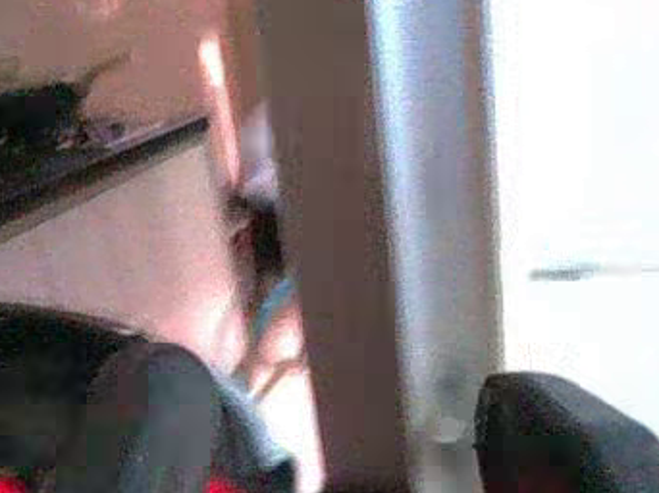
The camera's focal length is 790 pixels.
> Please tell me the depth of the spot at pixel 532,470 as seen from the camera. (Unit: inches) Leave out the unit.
3.3
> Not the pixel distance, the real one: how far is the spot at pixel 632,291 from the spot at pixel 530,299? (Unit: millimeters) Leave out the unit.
41
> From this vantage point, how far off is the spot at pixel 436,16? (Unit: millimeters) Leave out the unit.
308
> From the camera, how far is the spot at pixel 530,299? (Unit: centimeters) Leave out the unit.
34.3
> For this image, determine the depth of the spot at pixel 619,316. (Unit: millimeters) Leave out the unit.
341
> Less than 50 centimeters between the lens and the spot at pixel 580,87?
yep
